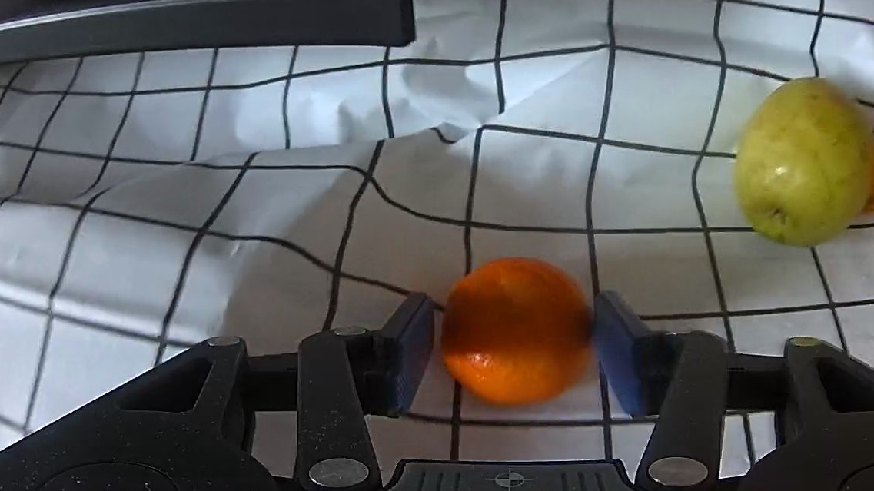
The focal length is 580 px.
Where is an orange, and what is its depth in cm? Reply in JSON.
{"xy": [516, 326], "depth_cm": 13.0}
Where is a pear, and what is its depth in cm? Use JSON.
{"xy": [802, 174], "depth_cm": 18.5}
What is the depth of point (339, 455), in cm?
6.4
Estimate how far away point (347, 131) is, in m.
0.226
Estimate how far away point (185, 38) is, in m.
0.153
